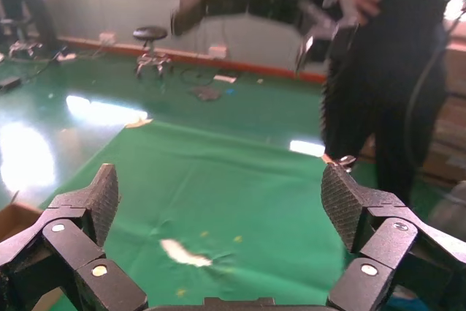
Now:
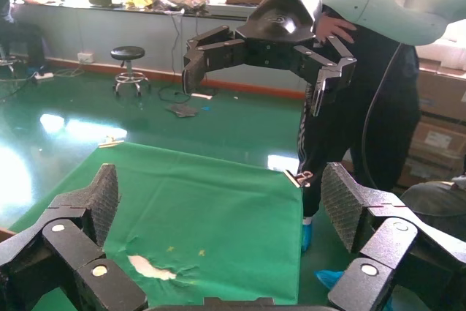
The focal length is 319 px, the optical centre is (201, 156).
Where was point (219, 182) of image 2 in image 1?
[253, 165]
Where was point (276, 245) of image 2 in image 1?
[316, 233]
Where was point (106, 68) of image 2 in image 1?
[128, 49]
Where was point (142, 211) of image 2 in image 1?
[173, 193]
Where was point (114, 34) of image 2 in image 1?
[136, 14]
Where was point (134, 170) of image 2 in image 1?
[164, 150]
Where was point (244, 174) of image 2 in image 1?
[279, 157]
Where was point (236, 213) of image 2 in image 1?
[272, 198]
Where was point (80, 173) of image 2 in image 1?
[108, 153]
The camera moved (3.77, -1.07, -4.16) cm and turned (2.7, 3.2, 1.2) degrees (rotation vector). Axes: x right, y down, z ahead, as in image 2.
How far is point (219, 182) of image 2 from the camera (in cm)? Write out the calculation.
In image 1: (253, 165)
Lens distortion: small
Corrected for the turn = (253, 165) rotated by (-2.7, -3.2, -1.2) degrees = (235, 179)
Disparity in x = 235 - 219 = 16 px
Pixels from centre = 235 - 201 = 34 px
Depth = (focal length · move right - pixels from centre · move ahead) / disparity = (319 · 3.77 - 34 · (-4.16)) / 16 = (1202.63 - (-141.44)) / 16 = 1344.07 / 16 = 84.0 cm
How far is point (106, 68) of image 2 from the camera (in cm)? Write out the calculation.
In image 1: (128, 49)
Lens distortion: small
Corrected for the turn = (128, 49) rotated by (-2.7, -3.2, -1.2) degrees = (108, 66)
Disparity in x = 108 - 106 = 2 px, too small to triangulate
Depth by eye ≈ 350.0 cm
